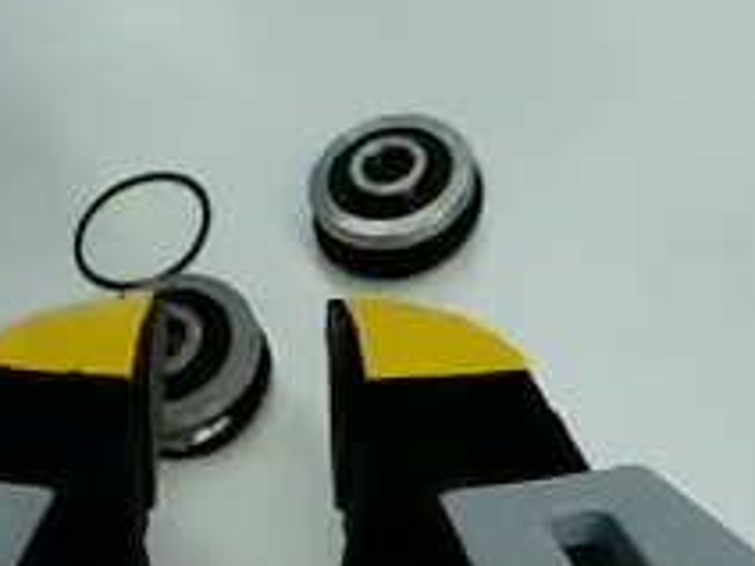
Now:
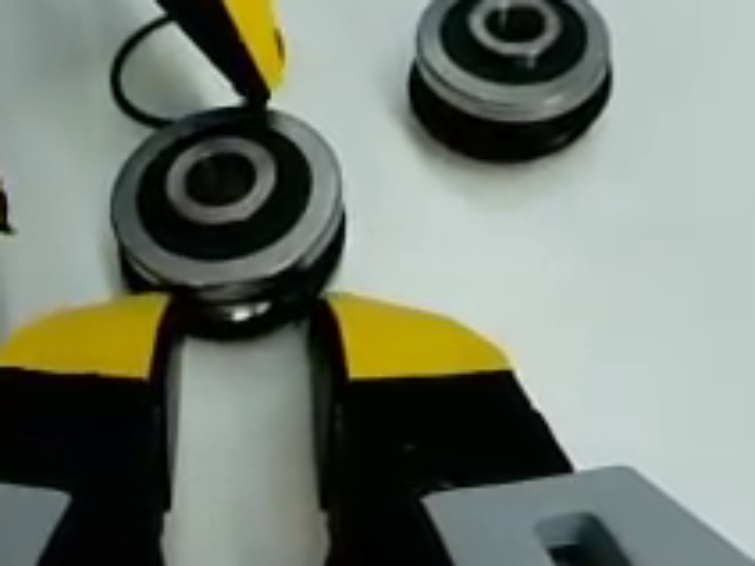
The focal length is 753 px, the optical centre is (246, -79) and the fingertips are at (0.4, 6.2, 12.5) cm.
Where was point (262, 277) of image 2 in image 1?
[205, 407]
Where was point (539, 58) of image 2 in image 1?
[415, 189]
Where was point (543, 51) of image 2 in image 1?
[416, 183]
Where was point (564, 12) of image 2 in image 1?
[431, 145]
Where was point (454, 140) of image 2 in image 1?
[354, 267]
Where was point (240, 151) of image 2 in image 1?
[174, 314]
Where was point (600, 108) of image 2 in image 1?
[478, 211]
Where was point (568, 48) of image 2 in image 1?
[438, 175]
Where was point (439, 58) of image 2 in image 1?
[330, 206]
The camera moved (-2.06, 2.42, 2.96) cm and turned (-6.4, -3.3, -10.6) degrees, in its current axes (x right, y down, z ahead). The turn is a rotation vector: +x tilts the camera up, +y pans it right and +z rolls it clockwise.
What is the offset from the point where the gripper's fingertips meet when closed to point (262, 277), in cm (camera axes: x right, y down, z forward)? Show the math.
Same point in image 1: (205, 407)
Lens distortion: too large to triangulate
Estimated depth ≈ 11.1 cm
Right of the camera ≈ 0.3 cm
Down from the camera ≈ 5.7 cm
From the fingertips = (right, down, depth) − fingertips = (0.3, 5.7, 11.1) − (0.4, 6.2, 12.5) = (-0.1, -0.5, -1.4) cm
Between the fingers? yes
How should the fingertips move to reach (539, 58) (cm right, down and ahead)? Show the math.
Same point in image 1: (415, 189)
Lens distortion: too large to triangulate
Estimated depth ≈ 14.0 cm
Right of the camera ≈ 5.8 cm
Down from the camera ≈ 2.7 cm
From the fingertips = (right, down, depth) − fingertips = (5.8, 2.7, 14.0) − (0.4, 6.2, 12.5) = (5.4, -3.5, 1.5) cm
Between the fingers? no
